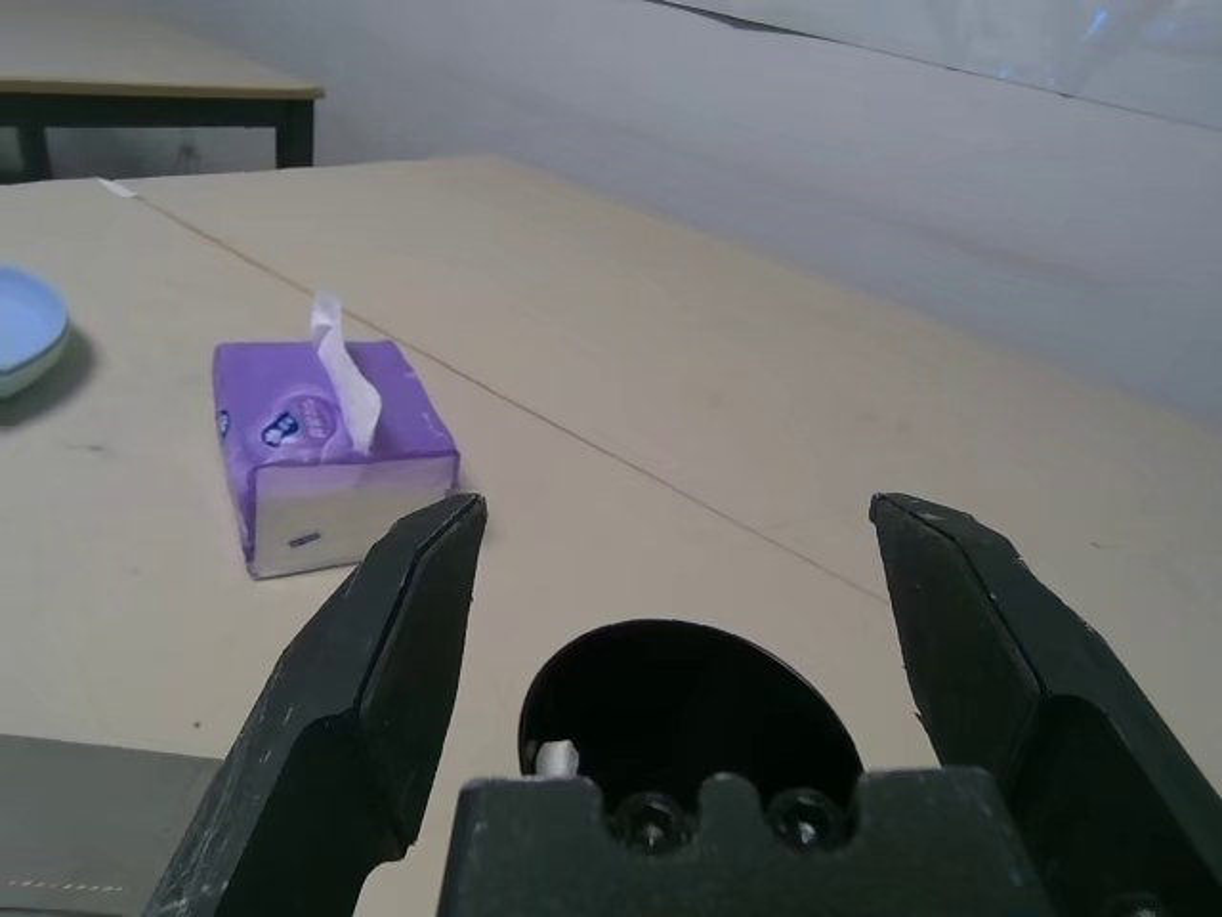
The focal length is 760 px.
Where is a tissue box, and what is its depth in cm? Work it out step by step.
Pixel: (316, 501)
Edge pixels: (226, 464), (444, 426)
Size in pixels = √((444 - 226)² + (464 - 426)²) = 221 px
True size ≈ 10.0 cm
Depth = focal length × true size / size in pixels = 760 × 10.0 / 221 = 34.4 cm
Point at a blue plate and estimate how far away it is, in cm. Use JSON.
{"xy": [31, 306], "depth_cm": 46.5}
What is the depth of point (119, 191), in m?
0.721
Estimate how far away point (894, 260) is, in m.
1.364
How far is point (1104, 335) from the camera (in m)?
1.229
